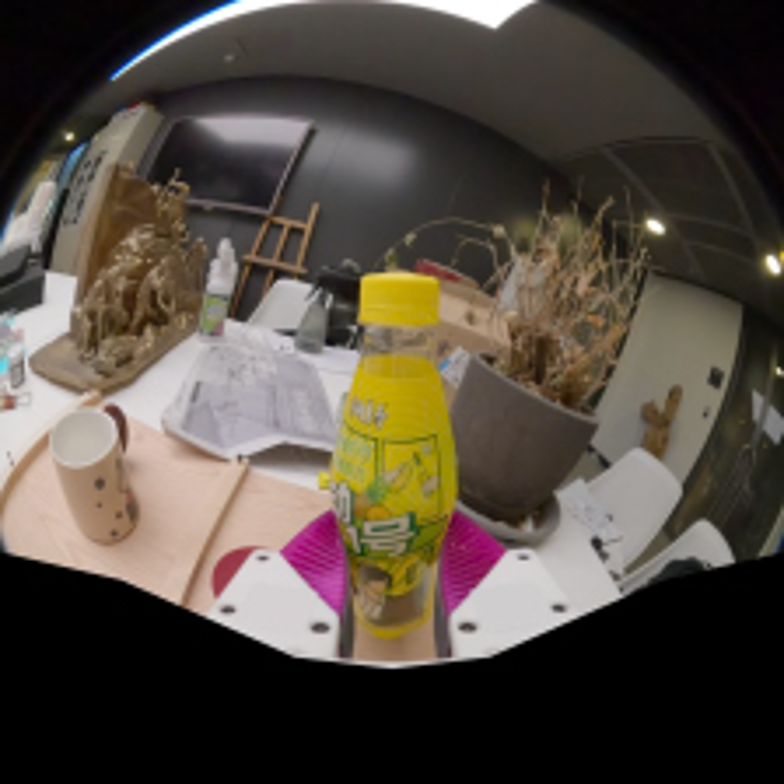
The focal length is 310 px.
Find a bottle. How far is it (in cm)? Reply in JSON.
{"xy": [393, 470], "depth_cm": 10.5}
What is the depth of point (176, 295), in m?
0.56
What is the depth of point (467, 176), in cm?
204.3
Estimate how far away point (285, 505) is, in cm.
31.5
